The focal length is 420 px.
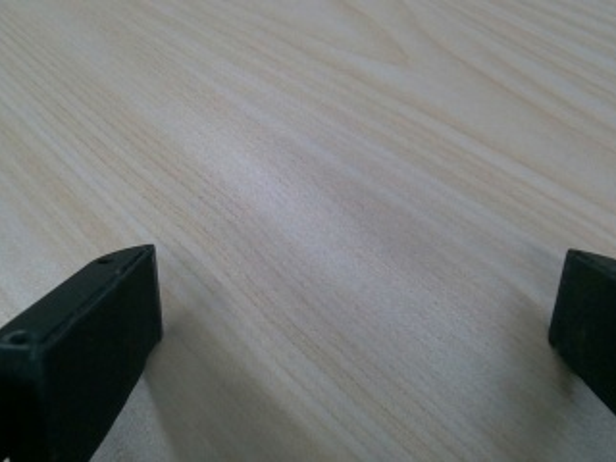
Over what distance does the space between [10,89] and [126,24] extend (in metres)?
0.045

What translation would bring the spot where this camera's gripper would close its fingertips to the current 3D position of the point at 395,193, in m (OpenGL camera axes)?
(0.014, 0.017, -0.004)

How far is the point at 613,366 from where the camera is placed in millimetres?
70

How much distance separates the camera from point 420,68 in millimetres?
138

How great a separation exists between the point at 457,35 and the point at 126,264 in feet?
0.438

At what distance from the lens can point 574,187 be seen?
0.116 m

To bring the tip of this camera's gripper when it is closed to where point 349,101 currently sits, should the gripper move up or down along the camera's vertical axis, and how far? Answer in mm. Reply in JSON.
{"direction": "up", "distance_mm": 47}

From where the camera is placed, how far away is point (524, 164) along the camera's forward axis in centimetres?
12.0

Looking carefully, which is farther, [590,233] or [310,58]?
[310,58]

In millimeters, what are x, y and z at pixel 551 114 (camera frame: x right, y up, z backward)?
(76, 36, -128)

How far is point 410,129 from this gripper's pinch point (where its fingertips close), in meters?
0.045

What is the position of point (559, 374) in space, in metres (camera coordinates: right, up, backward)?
(0.057, -0.033, -0.094)

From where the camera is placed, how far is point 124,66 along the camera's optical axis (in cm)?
14.0

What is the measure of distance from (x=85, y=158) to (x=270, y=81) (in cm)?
6.1

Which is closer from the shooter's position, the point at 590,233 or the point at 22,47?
the point at 590,233

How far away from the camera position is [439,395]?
0.302 ft

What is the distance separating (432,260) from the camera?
4.21 inches

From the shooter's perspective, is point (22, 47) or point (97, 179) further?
point (22, 47)

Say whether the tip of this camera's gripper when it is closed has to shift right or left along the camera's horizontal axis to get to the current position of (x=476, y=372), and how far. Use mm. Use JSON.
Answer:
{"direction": "right", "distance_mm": 28}

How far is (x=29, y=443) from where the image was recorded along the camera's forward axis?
2.01 inches

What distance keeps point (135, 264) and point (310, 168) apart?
0.203 ft

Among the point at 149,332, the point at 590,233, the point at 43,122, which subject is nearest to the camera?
the point at 149,332

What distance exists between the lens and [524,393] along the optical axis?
92 mm

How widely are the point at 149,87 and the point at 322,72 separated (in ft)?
0.186

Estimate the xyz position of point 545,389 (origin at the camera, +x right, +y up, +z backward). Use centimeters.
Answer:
(5.3, -3.5, -9.2)

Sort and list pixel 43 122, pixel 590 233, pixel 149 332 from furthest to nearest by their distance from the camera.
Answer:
pixel 43 122 > pixel 590 233 > pixel 149 332
